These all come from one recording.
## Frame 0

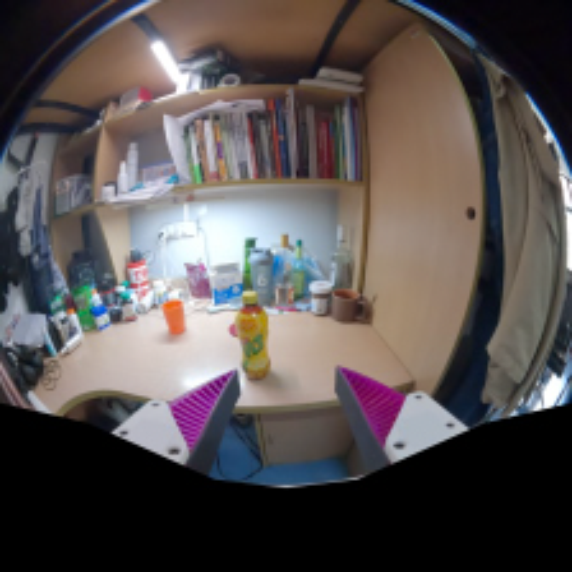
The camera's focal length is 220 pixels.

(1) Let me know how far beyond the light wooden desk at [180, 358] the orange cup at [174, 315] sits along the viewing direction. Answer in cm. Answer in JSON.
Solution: {"result_cm": 9.7}
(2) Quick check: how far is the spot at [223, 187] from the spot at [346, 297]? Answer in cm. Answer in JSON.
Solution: {"result_cm": 58.1}
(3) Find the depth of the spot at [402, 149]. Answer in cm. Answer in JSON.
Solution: {"result_cm": 44.9}
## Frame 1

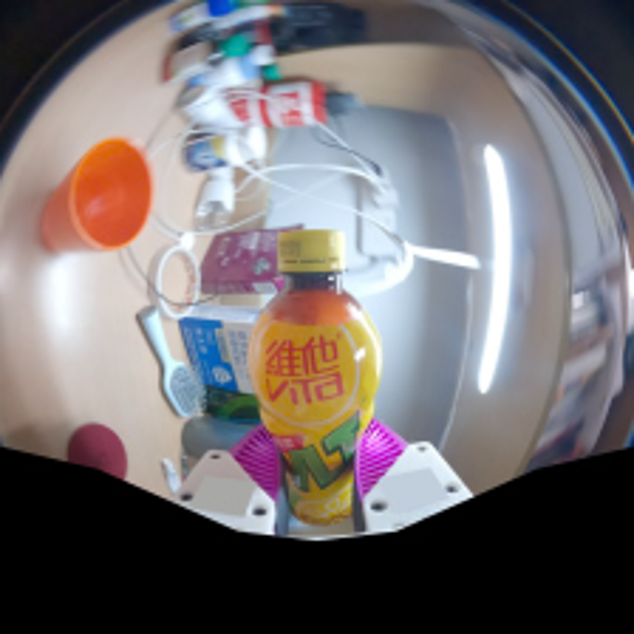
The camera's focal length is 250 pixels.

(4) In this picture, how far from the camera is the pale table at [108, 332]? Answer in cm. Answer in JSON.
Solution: {"result_cm": 18.0}
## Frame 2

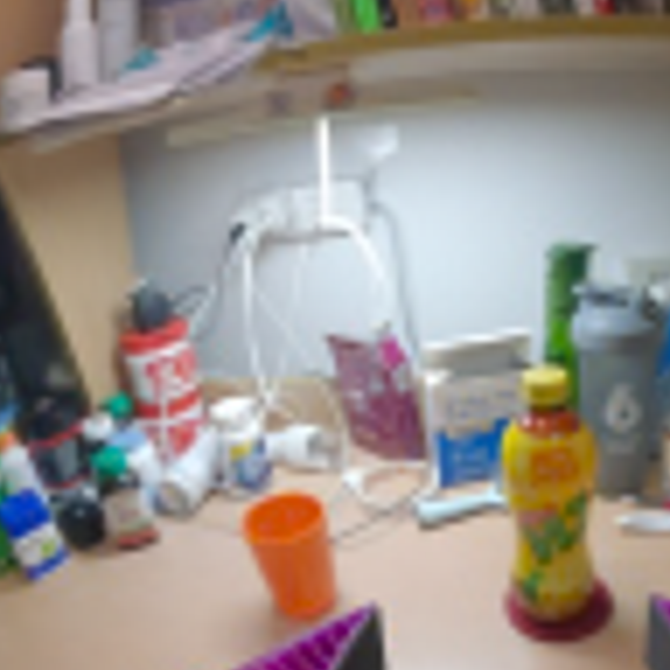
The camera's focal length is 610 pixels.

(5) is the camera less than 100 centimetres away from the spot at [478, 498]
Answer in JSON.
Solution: {"result": true}
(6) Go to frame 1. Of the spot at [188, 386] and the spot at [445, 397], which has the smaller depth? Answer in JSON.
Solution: {"result": "spot at [188, 386]"}
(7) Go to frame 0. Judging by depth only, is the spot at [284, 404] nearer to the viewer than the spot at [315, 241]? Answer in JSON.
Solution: {"result": true}
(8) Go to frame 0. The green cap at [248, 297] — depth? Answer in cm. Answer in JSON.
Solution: {"result_cm": 45.3}
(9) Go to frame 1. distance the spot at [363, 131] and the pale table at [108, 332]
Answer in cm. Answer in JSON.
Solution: {"result_cm": 62.3}
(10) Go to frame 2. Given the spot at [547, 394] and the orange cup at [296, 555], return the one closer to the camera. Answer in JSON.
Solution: {"result": "spot at [547, 394]"}
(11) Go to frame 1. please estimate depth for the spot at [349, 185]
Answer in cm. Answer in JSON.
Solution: {"result_cm": 49.8}
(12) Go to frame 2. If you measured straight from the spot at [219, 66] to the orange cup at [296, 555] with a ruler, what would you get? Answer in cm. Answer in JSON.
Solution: {"result_cm": 38.7}
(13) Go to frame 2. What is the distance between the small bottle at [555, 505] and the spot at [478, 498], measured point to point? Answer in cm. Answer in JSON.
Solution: {"result_cm": 23.1}
